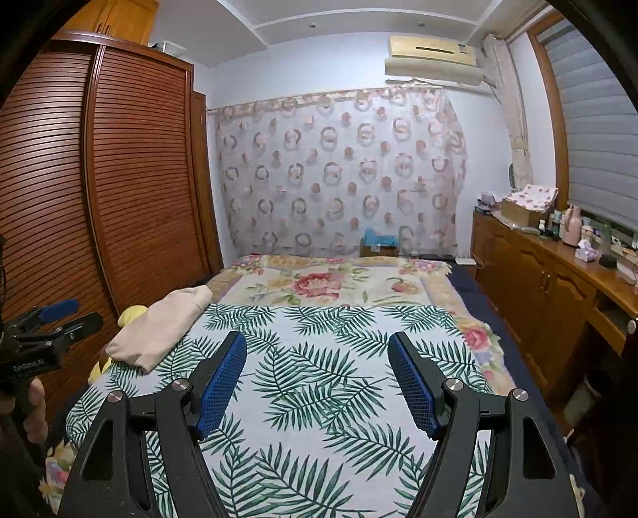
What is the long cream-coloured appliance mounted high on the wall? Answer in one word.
Conditioner

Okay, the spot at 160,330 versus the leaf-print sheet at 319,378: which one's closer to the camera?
It's the leaf-print sheet.

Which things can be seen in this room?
There is a bed with printed covers, a folded beige cloth, a slatted wooden wardrobe, a patterned curtain, a wall air conditioner, a window with a blind, and a wooden cabinet with bottles and boxes on top.

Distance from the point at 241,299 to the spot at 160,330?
Straight line: 69.1 cm.

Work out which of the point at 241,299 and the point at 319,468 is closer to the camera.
The point at 319,468 is closest.

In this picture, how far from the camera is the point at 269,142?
It's 194.6 cm away.

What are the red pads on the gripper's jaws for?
The pads are blue, not red; they look meant for gripping.

